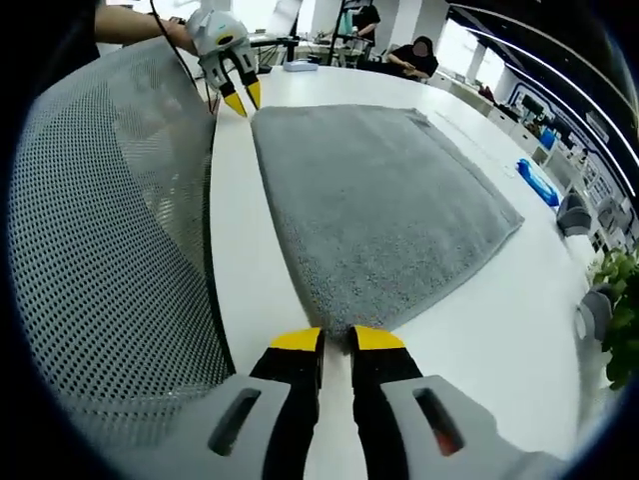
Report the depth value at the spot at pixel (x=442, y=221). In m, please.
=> Around 0.207 meters.
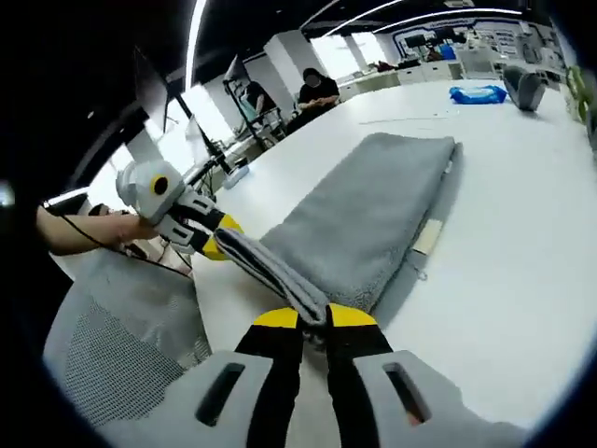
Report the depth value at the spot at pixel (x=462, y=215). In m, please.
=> Around 0.149 meters.
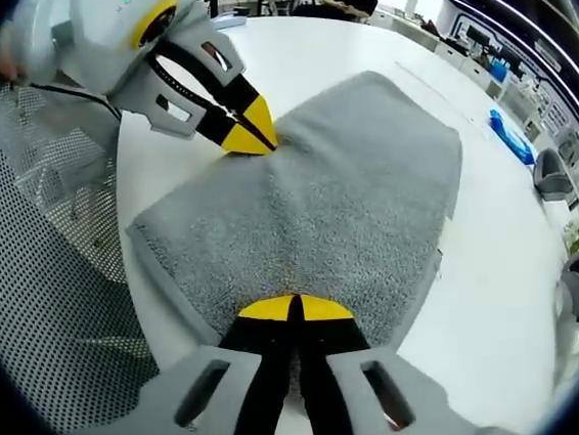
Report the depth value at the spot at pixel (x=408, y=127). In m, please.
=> Around 0.210 meters.
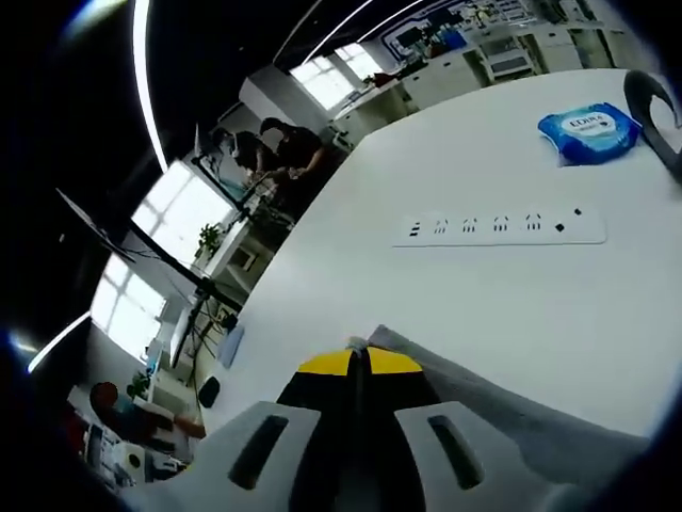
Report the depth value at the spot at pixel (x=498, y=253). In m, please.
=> Around 0.204 meters.
